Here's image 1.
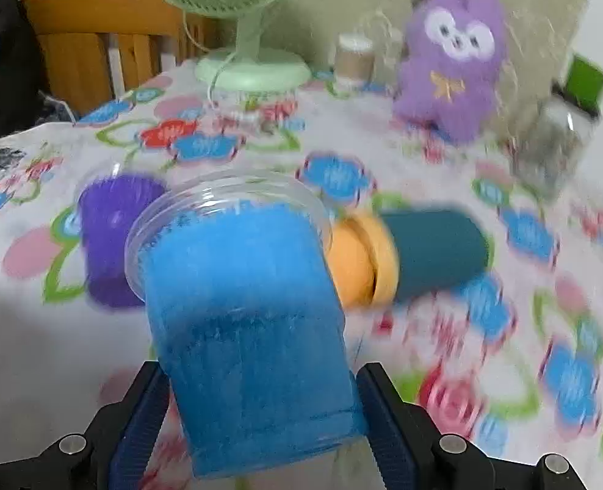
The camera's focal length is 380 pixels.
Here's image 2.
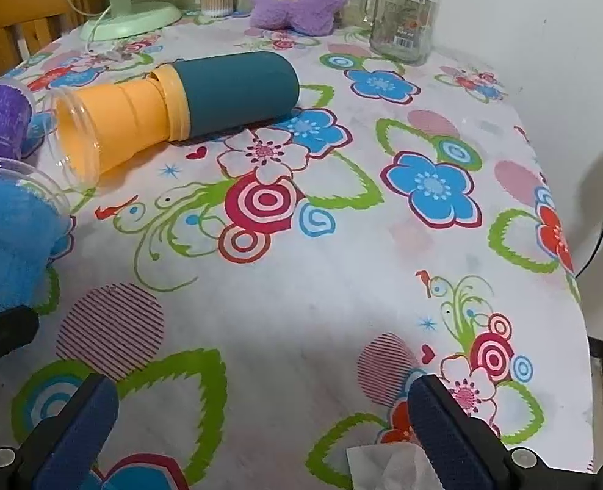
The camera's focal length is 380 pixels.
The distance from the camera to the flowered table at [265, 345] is 17.3 cm.
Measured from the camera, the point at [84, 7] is 52.5 cm away.
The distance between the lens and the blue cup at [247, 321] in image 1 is 9.1 cm.
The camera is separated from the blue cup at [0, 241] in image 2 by 14.0 cm.
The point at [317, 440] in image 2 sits 14.6 cm from the camera.
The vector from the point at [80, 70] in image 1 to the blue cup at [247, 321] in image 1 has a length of 93.5 cm.
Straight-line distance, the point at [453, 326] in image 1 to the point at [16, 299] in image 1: 32.5 cm.
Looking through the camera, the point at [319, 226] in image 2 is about 22.7 cm away.
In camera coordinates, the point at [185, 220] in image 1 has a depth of 10.5 cm.
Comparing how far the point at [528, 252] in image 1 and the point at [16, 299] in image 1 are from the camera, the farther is the point at [528, 252] in image 1.
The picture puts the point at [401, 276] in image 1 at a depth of 22.4 cm.
